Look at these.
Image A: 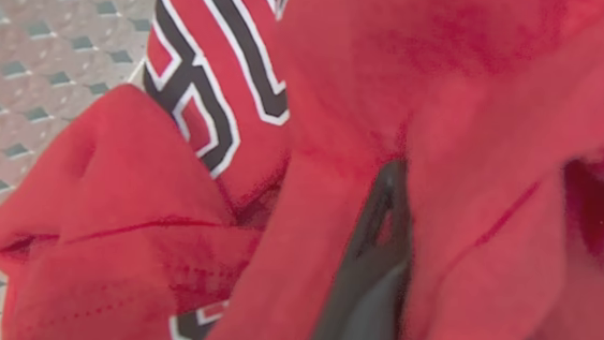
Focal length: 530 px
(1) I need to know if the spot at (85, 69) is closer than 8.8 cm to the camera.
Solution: No.
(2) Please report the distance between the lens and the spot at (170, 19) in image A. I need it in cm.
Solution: About 16.6 cm.
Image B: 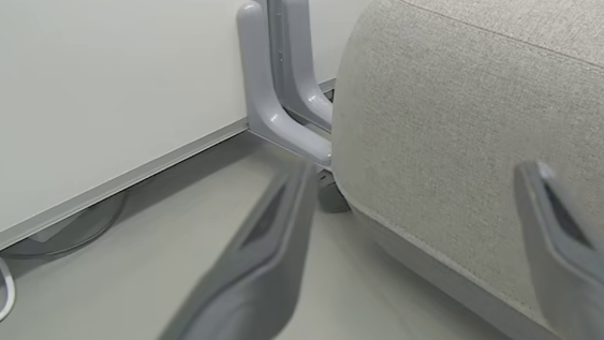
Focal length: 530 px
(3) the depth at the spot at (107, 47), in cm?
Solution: About 60.2 cm.
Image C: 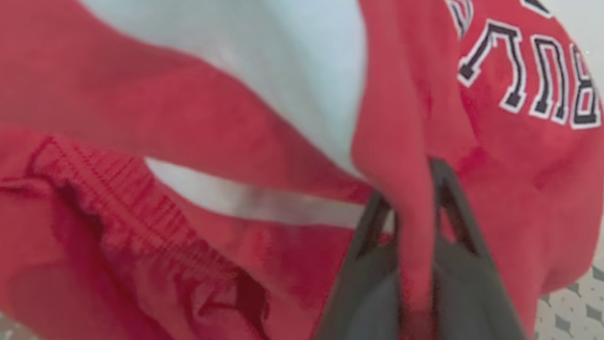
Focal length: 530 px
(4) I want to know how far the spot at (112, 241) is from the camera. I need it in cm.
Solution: About 16.2 cm.
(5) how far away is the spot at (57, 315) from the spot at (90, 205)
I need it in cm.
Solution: About 3.0 cm.
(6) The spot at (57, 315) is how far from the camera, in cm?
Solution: About 15.7 cm.
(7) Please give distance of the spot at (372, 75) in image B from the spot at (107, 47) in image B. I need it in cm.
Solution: About 29.9 cm.
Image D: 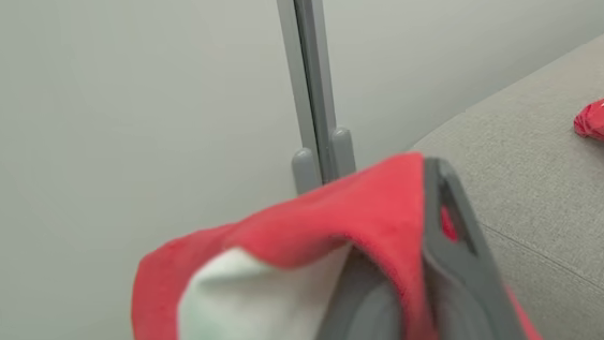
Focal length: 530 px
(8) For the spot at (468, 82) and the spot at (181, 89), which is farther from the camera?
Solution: The spot at (468, 82).
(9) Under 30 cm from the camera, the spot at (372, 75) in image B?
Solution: No.
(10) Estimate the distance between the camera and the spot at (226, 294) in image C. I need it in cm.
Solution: About 16.6 cm.
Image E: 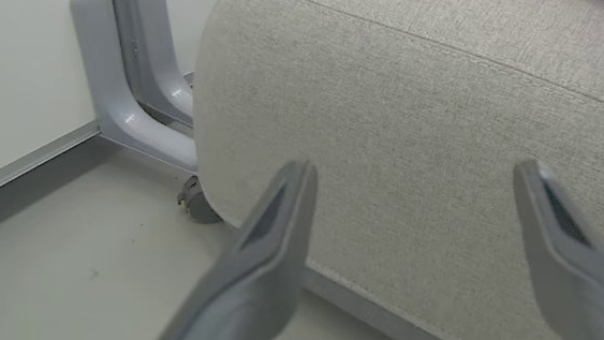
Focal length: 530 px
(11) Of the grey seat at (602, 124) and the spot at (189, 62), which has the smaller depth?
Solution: The grey seat at (602, 124).
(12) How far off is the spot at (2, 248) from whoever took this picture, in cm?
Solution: About 65.5 cm.
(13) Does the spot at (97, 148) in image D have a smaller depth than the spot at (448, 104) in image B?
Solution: No.
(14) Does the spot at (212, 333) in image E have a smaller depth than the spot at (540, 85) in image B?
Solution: Yes.
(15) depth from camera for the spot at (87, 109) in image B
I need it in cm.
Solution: About 61.7 cm.
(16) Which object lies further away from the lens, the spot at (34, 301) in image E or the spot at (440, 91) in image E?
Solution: The spot at (34, 301) in image E.
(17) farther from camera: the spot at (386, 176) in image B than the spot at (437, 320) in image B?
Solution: No.
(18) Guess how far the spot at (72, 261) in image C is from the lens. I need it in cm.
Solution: About 15.8 cm.
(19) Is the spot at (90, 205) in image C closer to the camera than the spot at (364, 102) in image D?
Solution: Yes.
